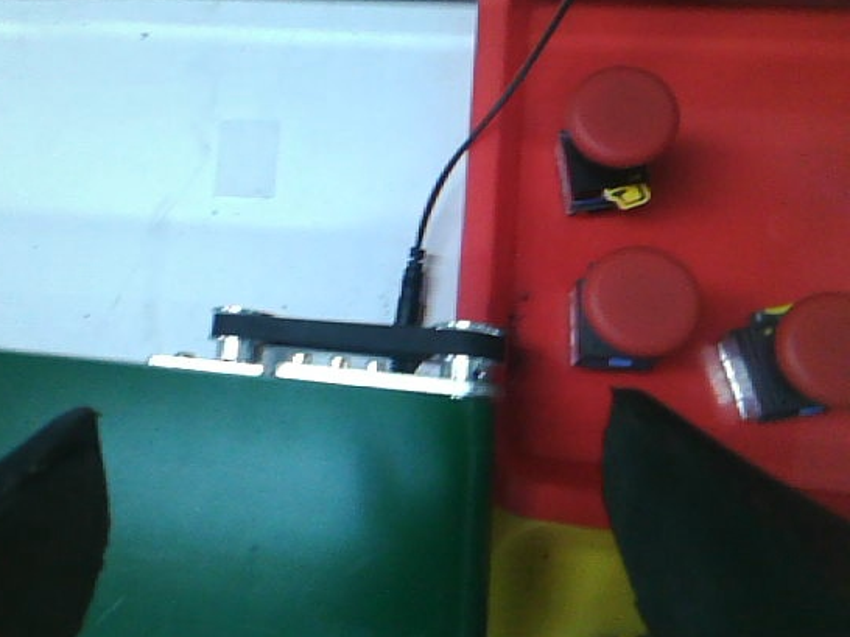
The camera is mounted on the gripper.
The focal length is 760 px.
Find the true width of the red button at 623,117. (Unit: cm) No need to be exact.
About 4 centimetres across.
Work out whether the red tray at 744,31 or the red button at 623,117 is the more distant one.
It would be the red tray.
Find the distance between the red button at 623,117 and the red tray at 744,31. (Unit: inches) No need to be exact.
5 inches
